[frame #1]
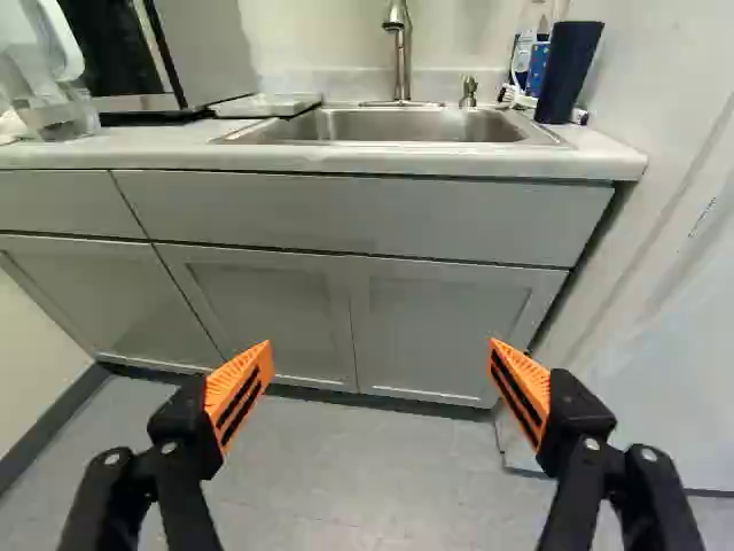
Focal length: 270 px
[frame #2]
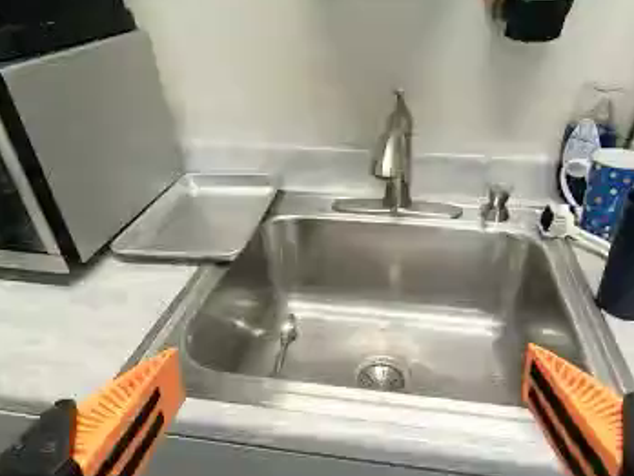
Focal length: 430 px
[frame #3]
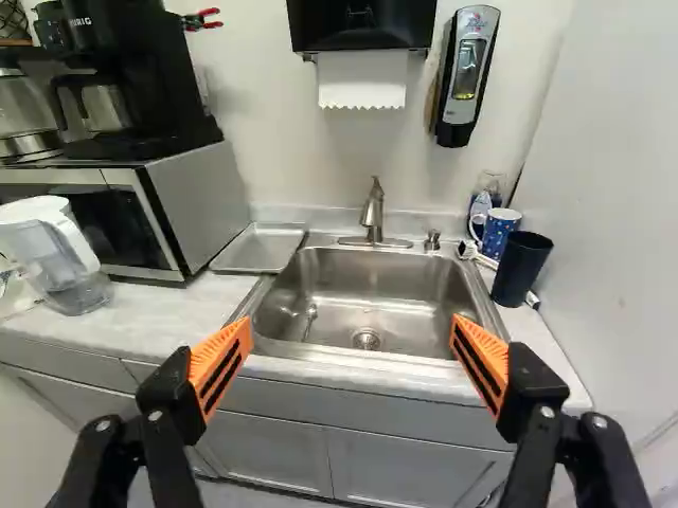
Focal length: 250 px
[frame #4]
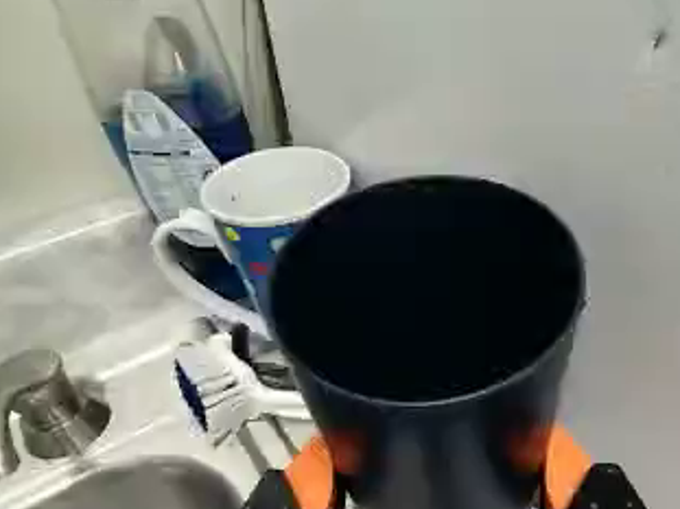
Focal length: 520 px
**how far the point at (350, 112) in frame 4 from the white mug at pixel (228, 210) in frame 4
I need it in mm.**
91mm

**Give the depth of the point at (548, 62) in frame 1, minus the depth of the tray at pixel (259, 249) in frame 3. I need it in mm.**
-311mm

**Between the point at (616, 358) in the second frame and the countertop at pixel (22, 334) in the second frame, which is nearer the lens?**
the point at (616, 358) in the second frame

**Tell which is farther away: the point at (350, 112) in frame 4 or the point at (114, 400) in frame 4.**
the point at (114, 400) in frame 4

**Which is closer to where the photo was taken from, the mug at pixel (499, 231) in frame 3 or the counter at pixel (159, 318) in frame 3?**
the counter

